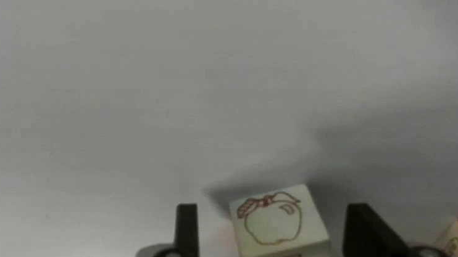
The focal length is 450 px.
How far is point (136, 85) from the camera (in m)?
0.138
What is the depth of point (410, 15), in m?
0.132
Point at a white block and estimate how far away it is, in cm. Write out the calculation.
Location: (283, 242)
Opposite edges: (239, 256), (328, 235)
Apparent size = sqrt((328 - 239)^2 + (256 - 235)^2) = 91 px
Actual size: about 3.0 cm
Distance = focal length * actual size / apparent size = 450 * 3.0 / 91 = 14.8 cm
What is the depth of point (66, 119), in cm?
14.4
